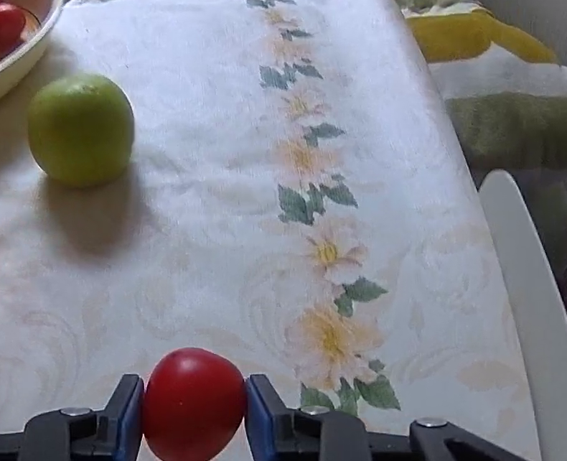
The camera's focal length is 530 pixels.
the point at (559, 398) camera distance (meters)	0.168
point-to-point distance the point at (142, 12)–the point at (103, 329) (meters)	0.246
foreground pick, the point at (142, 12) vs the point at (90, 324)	point at (90, 324)
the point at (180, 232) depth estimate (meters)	0.229
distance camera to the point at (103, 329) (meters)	0.196
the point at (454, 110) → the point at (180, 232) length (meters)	0.364
